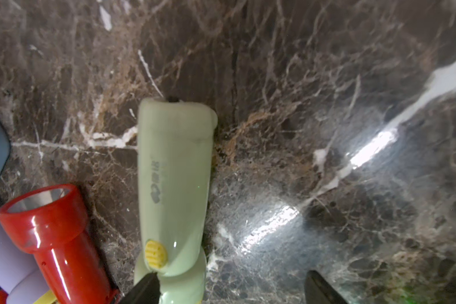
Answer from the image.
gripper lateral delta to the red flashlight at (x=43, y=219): Left: 14.0 centimeters
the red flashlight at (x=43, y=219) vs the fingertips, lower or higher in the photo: Higher
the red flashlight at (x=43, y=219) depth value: 14.3 centimeters
